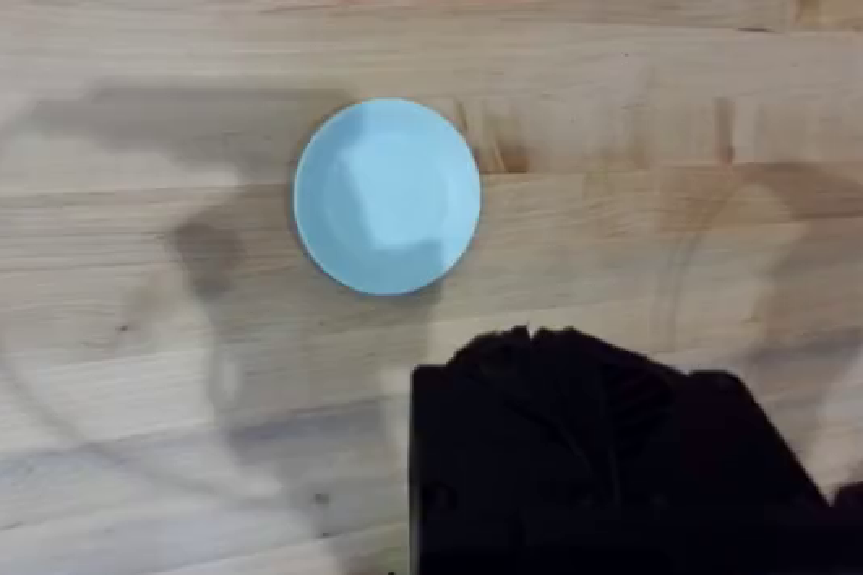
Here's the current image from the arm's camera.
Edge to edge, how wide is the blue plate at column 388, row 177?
Around 11.3 centimetres
